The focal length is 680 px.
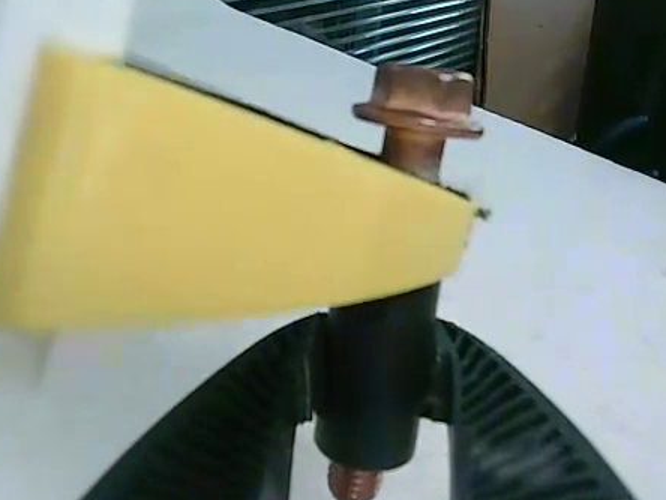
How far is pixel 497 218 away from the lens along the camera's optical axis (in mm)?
390

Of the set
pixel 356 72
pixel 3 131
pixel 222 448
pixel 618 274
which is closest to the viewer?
pixel 3 131

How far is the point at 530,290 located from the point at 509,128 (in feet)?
0.611

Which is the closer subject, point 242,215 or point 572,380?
point 242,215

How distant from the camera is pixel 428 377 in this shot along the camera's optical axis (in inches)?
4.94

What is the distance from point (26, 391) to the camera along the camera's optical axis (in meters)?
0.275

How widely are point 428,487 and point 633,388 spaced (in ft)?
0.354

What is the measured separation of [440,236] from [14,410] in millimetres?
216

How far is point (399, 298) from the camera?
4.62 inches

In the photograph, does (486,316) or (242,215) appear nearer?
(242,215)

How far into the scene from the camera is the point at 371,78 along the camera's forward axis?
0.547 m

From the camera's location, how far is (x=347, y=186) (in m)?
0.088

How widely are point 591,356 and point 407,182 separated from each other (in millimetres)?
240

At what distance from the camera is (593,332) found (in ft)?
1.041

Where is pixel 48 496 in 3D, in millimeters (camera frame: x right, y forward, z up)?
(-94, 240, -82)

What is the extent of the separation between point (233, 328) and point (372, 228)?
22.3 cm

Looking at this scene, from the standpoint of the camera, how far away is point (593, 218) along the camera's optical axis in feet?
1.299

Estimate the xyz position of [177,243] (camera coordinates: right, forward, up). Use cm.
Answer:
(-1.6, 7.4, 0.1)

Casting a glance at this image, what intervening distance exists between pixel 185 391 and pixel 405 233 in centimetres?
19.9

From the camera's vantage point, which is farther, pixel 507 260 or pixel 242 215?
pixel 507 260

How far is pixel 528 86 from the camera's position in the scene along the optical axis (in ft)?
4.071

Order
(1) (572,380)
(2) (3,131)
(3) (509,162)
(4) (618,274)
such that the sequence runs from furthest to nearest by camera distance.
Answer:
(3) (509,162)
(4) (618,274)
(1) (572,380)
(2) (3,131)

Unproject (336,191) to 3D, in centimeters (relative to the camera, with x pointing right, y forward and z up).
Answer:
(0.0, 8.7, 0.8)
